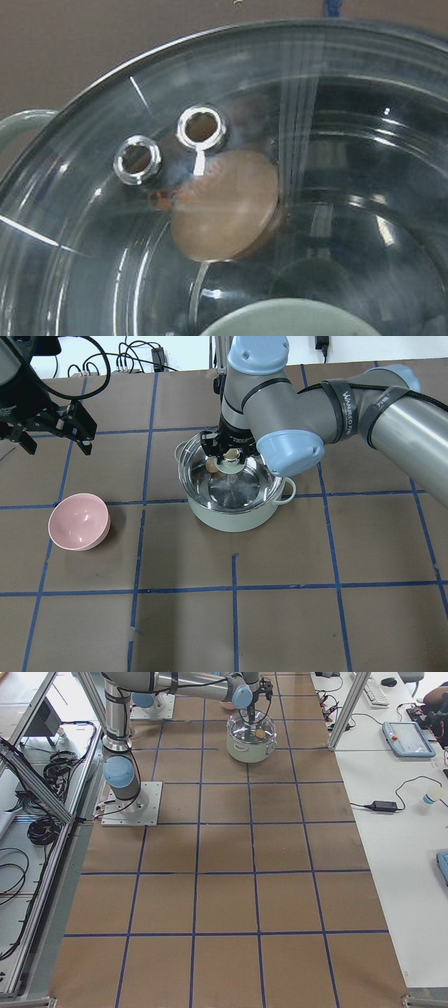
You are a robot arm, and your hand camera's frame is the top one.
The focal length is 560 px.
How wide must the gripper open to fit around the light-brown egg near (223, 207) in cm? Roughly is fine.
The real-world width of the light-brown egg near (223, 207) is close to 6 centimetres.
